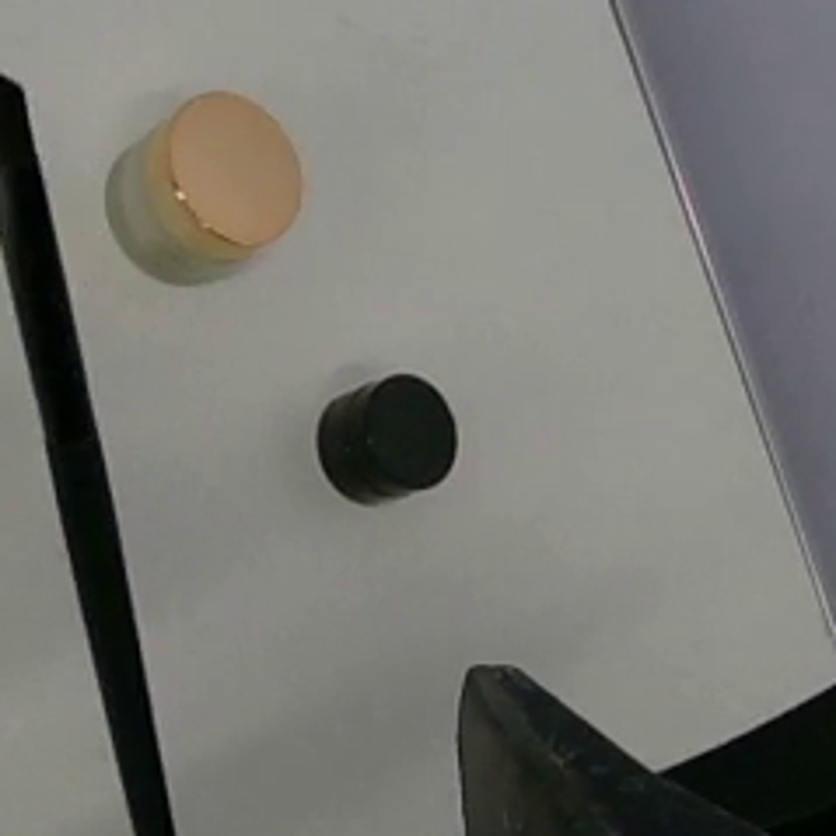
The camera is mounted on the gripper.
true width of the tan compact (inches): 3
